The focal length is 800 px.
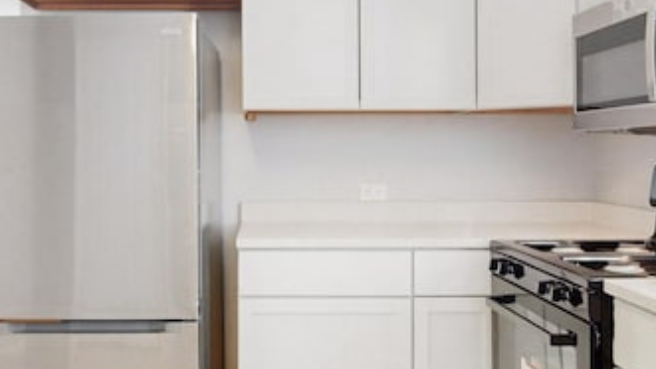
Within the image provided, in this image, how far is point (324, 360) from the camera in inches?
107

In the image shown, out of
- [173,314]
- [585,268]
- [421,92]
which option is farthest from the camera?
[421,92]

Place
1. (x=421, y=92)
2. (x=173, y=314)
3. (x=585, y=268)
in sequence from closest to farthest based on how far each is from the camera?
(x=585, y=268) < (x=173, y=314) < (x=421, y=92)

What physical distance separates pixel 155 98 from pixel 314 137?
3.21 ft

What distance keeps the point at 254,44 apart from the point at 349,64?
1.16 ft

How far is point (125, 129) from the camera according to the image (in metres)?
2.45

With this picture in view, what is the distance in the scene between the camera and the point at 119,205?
96.9 inches

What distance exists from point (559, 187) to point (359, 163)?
0.83 m

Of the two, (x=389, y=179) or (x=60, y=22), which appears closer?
(x=60, y=22)

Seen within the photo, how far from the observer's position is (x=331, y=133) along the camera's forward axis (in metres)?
3.31

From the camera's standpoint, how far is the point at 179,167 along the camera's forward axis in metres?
2.47

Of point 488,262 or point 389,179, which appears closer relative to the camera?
point 488,262

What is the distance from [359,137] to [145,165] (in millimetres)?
1110

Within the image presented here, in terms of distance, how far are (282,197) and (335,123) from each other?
1.23 ft

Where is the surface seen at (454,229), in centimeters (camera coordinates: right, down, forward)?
(47, 16, 305)

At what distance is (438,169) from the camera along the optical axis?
335 cm

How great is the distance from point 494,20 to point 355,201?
3.01ft

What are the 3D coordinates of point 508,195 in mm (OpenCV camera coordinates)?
(736, 42, 3371)

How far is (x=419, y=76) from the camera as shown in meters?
2.95

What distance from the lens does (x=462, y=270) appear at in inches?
107

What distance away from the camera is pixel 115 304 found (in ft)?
8.10

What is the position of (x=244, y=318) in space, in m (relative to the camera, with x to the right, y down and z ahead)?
(-0.28, 0.44, 2.68)

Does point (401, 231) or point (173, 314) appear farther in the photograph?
point (401, 231)
